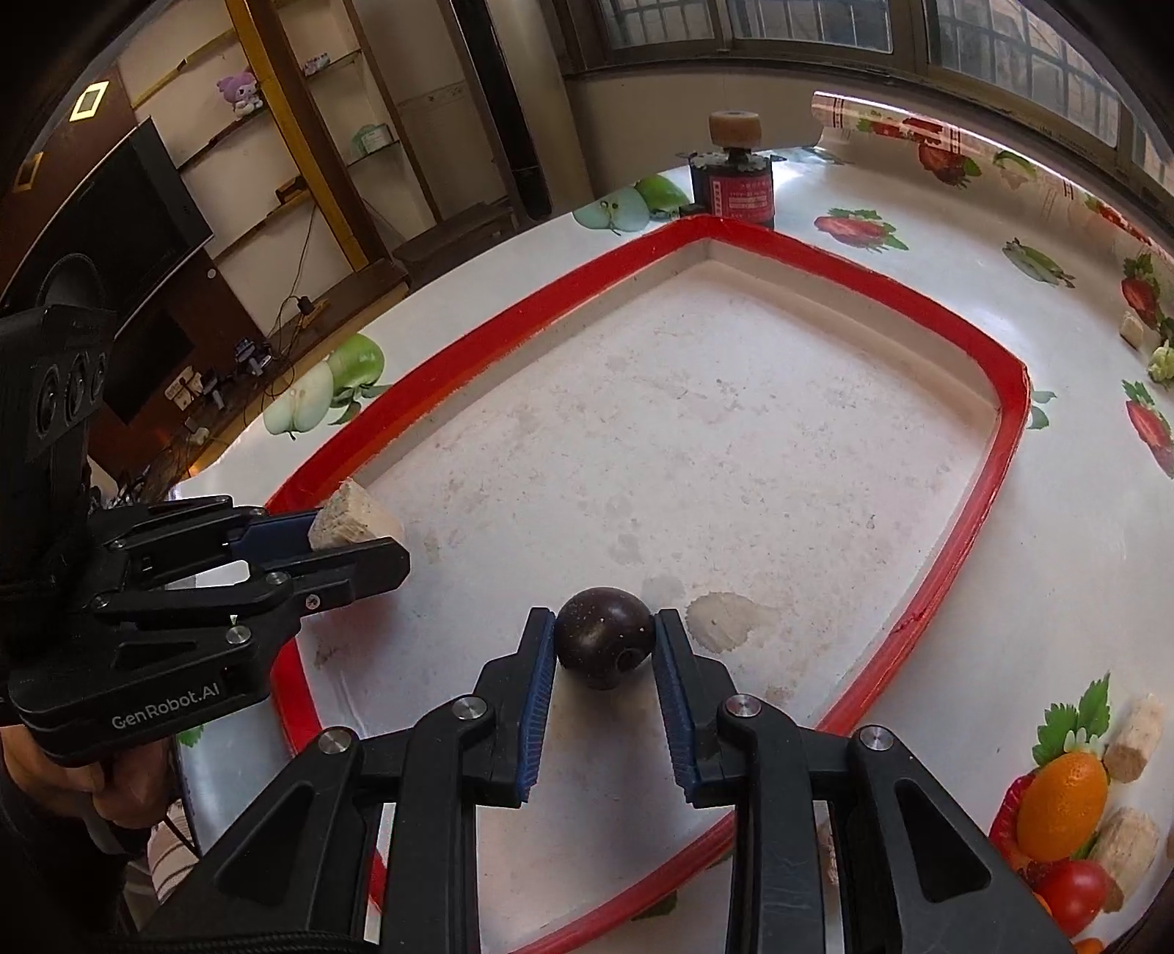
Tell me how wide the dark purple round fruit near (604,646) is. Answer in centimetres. About 2.7 cm.
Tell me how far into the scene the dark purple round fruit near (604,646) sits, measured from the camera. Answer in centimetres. About 11.0 cm.
